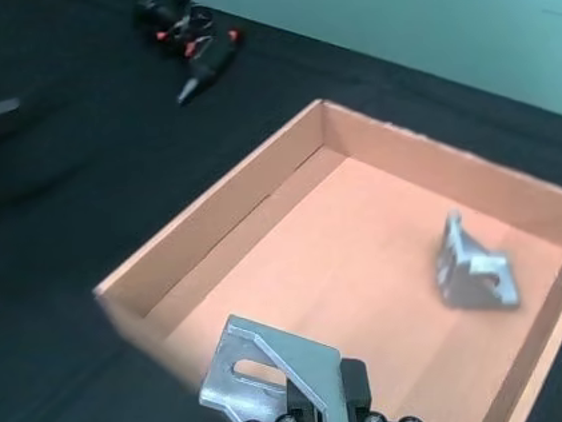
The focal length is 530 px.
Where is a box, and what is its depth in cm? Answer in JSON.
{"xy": [314, 241], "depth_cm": 33.4}
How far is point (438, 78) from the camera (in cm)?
45.3
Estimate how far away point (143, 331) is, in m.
0.260
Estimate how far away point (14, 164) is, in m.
0.412
